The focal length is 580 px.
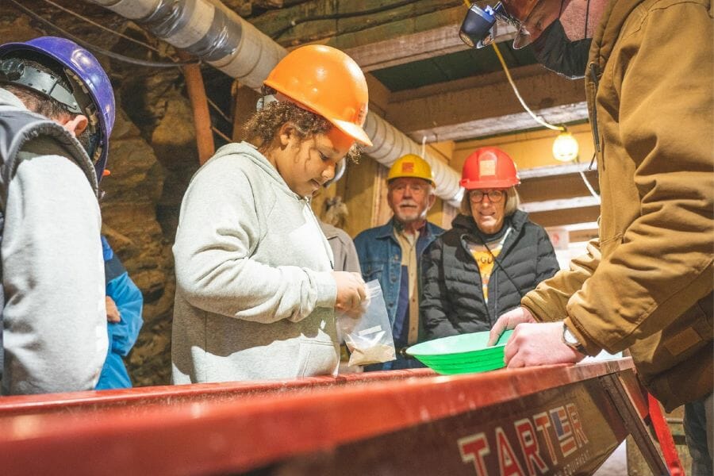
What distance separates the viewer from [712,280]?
1291mm

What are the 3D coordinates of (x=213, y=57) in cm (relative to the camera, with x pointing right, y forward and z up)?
(-103, 412, 129)

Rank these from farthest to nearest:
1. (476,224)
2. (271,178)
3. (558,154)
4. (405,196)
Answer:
1. (558,154)
2. (405,196)
3. (476,224)
4. (271,178)

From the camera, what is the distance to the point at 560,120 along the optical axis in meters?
6.82

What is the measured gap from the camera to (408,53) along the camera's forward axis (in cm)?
503

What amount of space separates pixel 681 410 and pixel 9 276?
4329mm

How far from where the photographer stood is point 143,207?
5.56 meters

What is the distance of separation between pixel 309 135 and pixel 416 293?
8.92 feet

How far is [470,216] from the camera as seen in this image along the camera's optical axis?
4270 millimetres

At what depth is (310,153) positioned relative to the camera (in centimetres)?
219

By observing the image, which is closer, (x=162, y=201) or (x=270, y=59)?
(x=270, y=59)

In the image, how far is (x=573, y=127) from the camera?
8.77 m

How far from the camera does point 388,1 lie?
16.3 ft

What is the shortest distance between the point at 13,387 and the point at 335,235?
3.03 m

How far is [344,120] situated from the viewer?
231 centimetres

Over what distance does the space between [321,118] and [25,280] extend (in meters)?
1.31

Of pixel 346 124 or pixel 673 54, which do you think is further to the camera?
pixel 346 124

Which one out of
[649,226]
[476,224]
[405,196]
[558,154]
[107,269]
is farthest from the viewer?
[558,154]

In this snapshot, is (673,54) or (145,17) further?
(145,17)

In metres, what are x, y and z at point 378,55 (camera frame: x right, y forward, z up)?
(0.19, 5.09, 1.60)

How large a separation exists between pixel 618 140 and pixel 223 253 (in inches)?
45.9

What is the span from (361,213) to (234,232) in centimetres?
510

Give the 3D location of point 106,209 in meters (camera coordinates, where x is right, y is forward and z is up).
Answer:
(-2.36, 5.45, 0.27)
